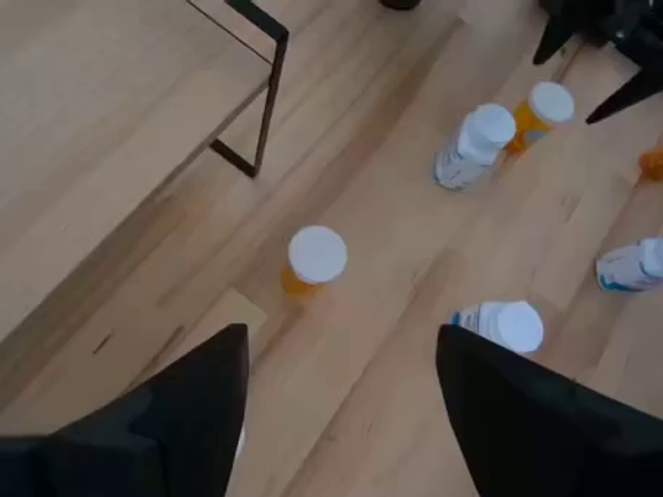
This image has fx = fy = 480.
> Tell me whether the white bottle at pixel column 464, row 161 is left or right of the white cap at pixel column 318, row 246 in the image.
Right
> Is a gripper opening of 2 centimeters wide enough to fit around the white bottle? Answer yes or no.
No
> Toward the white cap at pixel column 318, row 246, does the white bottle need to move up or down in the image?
Down
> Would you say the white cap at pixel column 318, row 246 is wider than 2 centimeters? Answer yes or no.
Yes
